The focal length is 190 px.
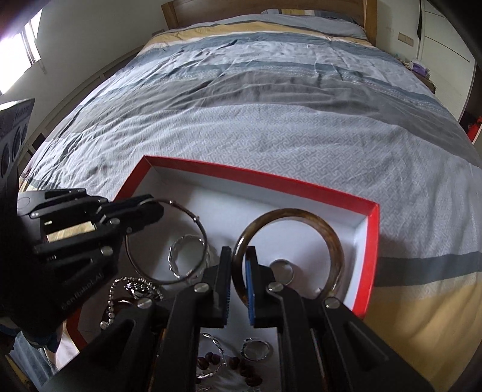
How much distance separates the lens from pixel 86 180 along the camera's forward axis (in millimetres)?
222

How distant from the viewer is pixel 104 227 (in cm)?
9.8

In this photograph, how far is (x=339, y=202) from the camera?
0.363 ft

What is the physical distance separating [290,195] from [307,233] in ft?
0.11

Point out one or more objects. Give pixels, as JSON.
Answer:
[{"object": "thin silver bangle", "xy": [196, 218]}, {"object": "twisted silver bracelet", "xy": [178, 244]}, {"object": "brown amber bangle", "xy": [331, 238]}, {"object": "chain", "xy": [132, 287]}]

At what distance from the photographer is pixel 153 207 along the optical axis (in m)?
0.14

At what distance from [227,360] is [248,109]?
0.894 ft

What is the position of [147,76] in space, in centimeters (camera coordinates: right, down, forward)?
(-31.6, -44.2, 47.5)

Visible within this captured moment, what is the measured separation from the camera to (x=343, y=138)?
0.562 feet

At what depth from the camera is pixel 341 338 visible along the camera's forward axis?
0.05 m

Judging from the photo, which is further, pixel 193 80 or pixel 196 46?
pixel 196 46

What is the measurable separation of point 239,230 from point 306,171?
3.18 inches

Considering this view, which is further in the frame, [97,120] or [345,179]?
[97,120]

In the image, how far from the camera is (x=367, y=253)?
0.09 m

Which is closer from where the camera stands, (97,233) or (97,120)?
(97,233)

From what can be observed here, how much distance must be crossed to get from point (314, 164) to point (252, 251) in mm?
105

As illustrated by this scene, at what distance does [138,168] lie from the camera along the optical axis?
15.9cm

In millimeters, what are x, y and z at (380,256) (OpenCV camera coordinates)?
(112, 42, 110)
